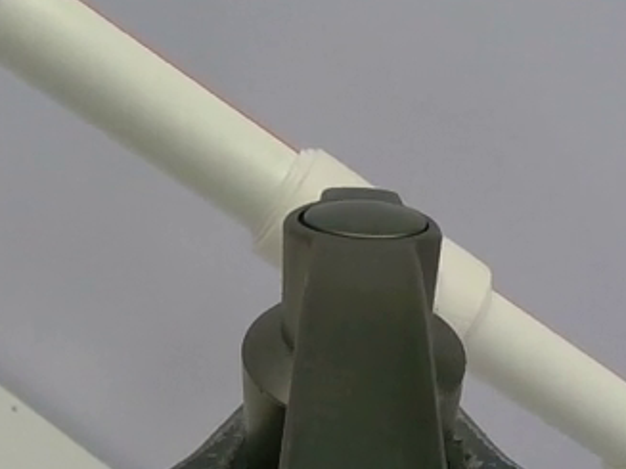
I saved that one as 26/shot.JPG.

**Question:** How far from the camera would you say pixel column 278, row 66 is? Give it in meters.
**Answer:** approximately 0.558m

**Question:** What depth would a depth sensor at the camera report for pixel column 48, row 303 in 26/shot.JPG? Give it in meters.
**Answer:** approximately 0.636m

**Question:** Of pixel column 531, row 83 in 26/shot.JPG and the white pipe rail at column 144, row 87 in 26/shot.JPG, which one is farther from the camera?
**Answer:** pixel column 531, row 83 in 26/shot.JPG

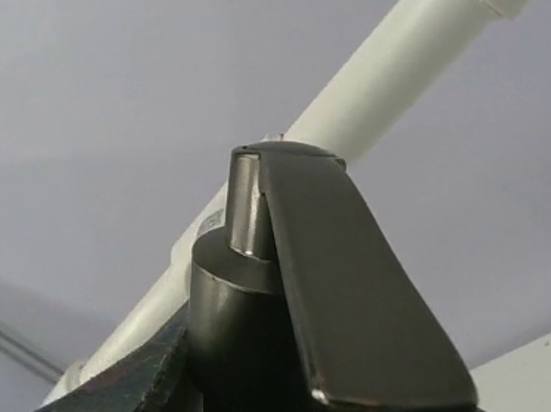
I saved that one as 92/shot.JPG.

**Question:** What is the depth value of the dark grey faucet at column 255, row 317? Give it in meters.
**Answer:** approximately 0.105m

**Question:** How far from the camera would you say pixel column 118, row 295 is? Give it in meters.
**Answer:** approximately 0.834m

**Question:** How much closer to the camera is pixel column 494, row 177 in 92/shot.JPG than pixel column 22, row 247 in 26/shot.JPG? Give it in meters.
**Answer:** 0.091m

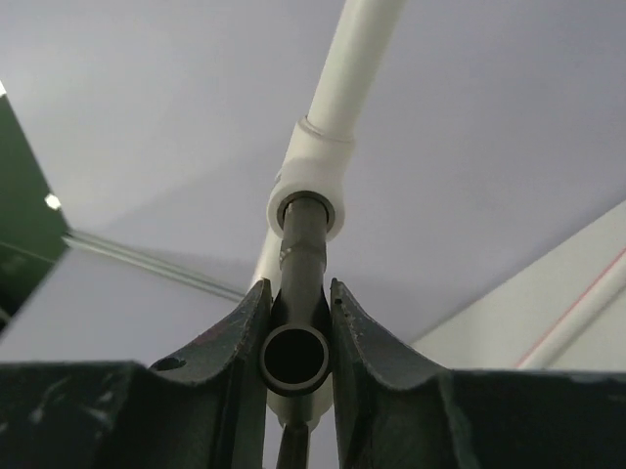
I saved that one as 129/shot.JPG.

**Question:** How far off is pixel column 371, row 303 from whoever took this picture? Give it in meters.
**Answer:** approximately 0.897m

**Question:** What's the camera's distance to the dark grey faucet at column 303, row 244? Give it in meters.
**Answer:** approximately 0.148m

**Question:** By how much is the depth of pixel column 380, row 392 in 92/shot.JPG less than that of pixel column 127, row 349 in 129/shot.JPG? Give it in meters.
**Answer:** 0.802m

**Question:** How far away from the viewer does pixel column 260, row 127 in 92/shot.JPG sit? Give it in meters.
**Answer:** approximately 0.593m

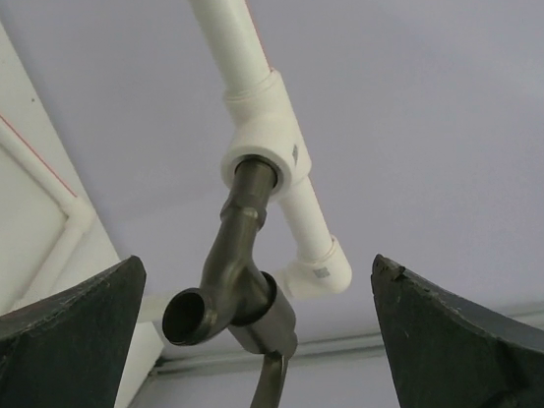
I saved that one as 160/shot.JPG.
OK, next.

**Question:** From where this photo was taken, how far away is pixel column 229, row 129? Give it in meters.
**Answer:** approximately 0.540m

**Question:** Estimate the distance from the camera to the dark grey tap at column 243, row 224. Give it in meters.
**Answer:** approximately 0.168m

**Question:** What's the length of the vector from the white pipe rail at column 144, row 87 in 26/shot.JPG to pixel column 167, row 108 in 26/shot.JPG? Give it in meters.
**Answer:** approximately 0.007m

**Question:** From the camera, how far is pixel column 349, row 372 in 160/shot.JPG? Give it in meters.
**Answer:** approximately 0.590m

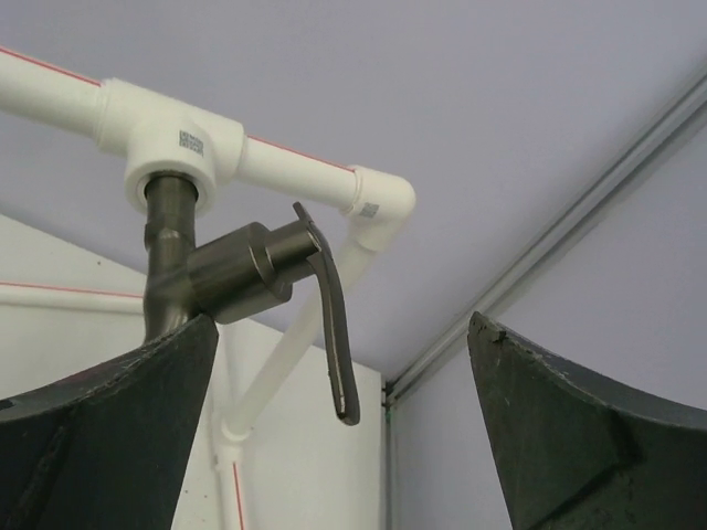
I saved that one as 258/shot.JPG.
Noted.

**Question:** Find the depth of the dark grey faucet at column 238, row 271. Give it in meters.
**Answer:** approximately 0.140m

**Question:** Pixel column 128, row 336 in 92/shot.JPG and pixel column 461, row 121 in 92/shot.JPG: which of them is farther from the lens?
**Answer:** pixel column 461, row 121 in 92/shot.JPG

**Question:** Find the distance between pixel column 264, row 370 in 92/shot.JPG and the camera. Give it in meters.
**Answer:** approximately 0.106m

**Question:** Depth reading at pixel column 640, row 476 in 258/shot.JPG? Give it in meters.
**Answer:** approximately 0.064m

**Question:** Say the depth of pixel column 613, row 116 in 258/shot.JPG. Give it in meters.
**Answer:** approximately 0.469m

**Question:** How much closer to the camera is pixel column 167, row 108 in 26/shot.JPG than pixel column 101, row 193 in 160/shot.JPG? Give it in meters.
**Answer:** 0.418m

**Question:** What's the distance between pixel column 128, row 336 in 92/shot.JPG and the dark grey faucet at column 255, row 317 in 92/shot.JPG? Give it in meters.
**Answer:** approximately 0.134m

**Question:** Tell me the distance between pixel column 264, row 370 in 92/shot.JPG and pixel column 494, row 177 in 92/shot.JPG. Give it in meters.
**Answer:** approximately 0.487m

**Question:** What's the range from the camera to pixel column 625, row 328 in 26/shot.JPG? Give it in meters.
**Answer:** approximately 0.526m

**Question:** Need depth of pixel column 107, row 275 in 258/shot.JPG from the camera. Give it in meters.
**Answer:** approximately 0.584m

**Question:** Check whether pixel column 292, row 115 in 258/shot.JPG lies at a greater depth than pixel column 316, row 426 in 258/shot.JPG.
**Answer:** no

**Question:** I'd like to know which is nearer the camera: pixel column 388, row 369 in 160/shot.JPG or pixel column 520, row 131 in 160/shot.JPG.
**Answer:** pixel column 520, row 131 in 160/shot.JPG

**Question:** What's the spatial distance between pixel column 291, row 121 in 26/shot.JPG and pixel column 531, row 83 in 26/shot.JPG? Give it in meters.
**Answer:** approximately 0.172m

